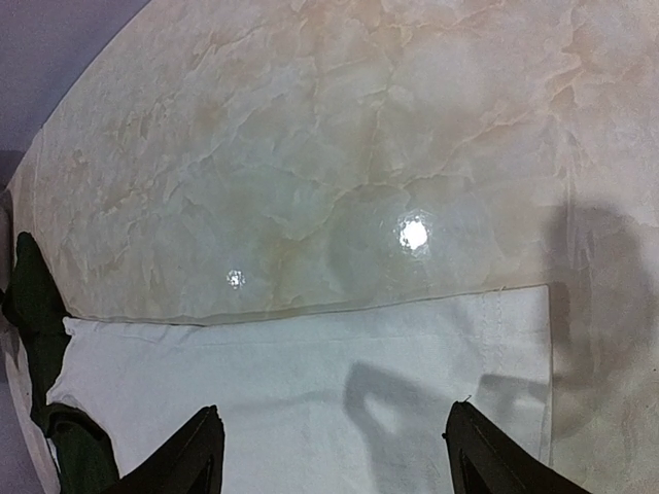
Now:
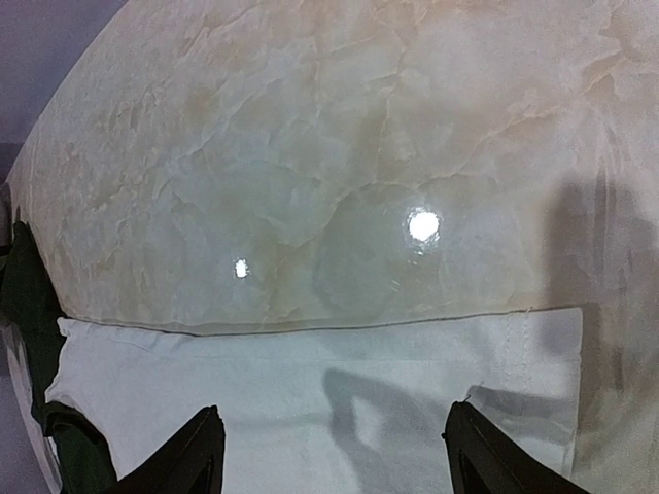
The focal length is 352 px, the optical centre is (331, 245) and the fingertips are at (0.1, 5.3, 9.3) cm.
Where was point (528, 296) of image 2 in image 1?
[500, 277]
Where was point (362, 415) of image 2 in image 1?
[358, 389]
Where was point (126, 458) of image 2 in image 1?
[129, 454]
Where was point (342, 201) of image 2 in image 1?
[338, 200]
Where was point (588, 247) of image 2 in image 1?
[552, 234]
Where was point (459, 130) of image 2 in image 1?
[439, 137]
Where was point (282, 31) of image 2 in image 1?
[285, 50]
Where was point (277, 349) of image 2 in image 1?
[281, 333]
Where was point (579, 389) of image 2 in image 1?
[550, 358]
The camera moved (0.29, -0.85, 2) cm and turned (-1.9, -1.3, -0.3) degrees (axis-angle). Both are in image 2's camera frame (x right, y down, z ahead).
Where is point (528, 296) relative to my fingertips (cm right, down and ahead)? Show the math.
Match in image 1: (500, 277)
Lens distortion: too large to triangulate
Depth by eye ≈ 10.3 cm
Right of the camera ≈ 6.5 cm
Down from the camera ≈ 1.7 cm
Offset = (right, down, depth) - fingertips = (6.5, 1.7, 10.3) - (0.1, 5.3, 9.3) = (6.4, -3.6, 1.0) cm
Is that point where the fingertips would close? no
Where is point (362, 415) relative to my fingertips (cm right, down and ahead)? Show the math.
Match in image 1: (358, 389)
Lens distortion: too large to triangulate
Depth by eye ≈ 13.2 cm
Right of the camera ≈ 1.3 cm
Down from the camera ≈ 6.9 cm
Offset = (right, down, depth) - fingertips = (1.3, 6.9, 13.2) - (0.1, 5.3, 9.3) = (1.2, 1.6, 3.9) cm
Is that point where the fingertips would close? no
